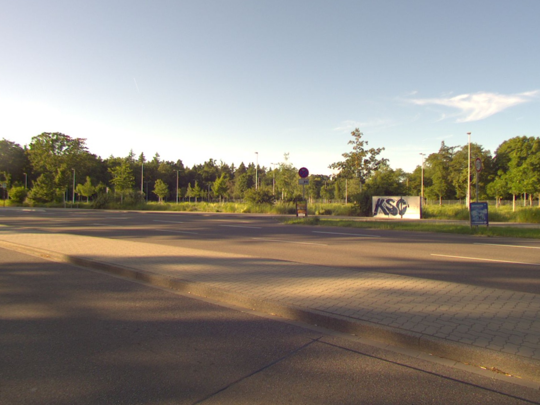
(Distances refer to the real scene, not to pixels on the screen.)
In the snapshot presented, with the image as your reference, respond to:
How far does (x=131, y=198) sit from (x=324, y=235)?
3718 cm

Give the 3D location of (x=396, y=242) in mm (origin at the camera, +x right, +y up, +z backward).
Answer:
(3980, -1224, -12366)

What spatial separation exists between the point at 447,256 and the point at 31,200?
6336 cm

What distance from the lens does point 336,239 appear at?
1327 centimetres

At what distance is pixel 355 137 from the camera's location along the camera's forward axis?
2884 cm

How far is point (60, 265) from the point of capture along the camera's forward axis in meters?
8.49

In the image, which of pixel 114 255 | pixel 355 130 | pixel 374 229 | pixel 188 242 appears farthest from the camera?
pixel 355 130

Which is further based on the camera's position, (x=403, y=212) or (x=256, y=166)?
(x=256, y=166)

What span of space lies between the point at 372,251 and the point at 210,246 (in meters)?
4.53

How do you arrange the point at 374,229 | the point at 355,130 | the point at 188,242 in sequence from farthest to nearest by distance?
the point at 355,130 → the point at 374,229 → the point at 188,242

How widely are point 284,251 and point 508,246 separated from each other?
641cm

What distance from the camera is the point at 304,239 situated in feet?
43.4

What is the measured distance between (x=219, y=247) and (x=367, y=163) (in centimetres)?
1890

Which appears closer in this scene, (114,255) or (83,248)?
(114,255)

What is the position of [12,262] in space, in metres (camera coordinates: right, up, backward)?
(-5.82, -1.33, -8.86)

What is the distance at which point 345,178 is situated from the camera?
29237 millimetres

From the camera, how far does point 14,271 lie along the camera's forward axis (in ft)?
25.8

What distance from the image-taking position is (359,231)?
1724 cm

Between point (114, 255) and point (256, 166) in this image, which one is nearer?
point (114, 255)

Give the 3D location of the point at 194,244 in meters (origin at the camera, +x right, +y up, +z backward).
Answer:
(-2.34, -1.26, -12.24)

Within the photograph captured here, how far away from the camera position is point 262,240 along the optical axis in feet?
43.1

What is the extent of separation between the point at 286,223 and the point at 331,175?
30.3 ft

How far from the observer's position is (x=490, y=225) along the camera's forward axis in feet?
50.9
